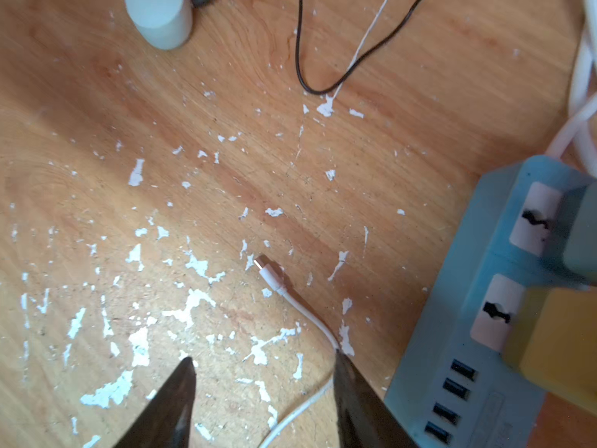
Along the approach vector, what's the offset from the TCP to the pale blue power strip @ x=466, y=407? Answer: It's 1.4 cm.
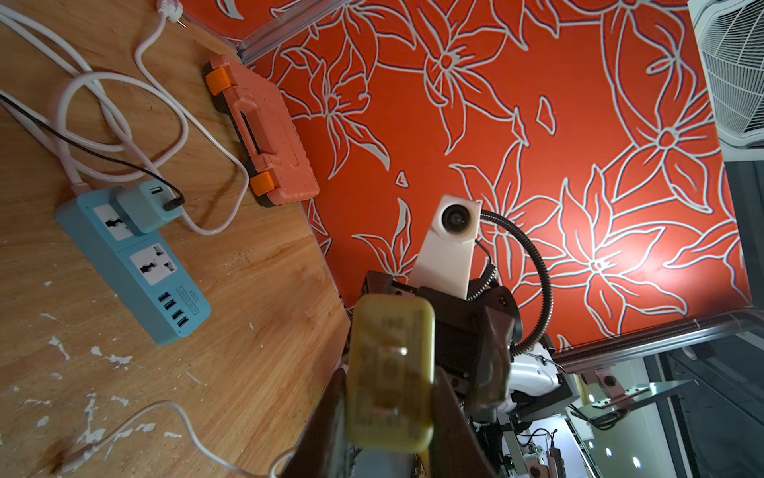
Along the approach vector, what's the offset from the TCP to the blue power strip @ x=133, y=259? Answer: It's 16.1 cm.
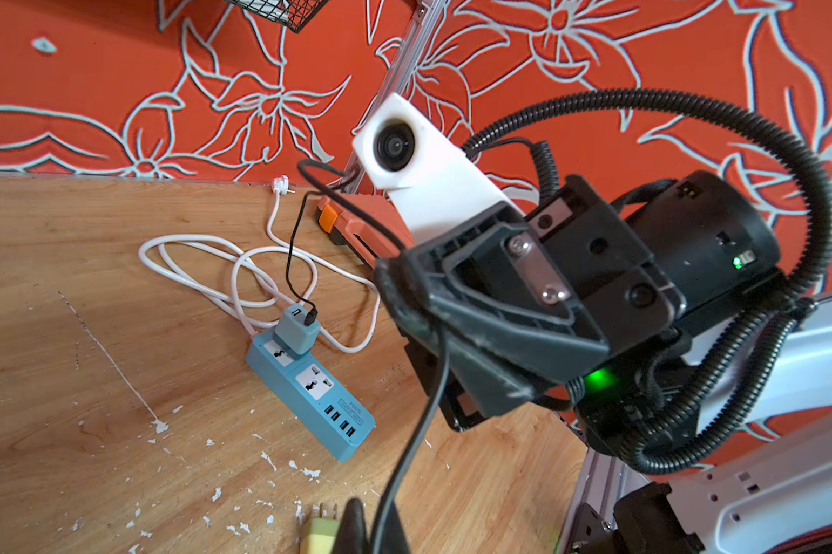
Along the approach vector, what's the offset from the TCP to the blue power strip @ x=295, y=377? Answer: It's 25.6 cm.
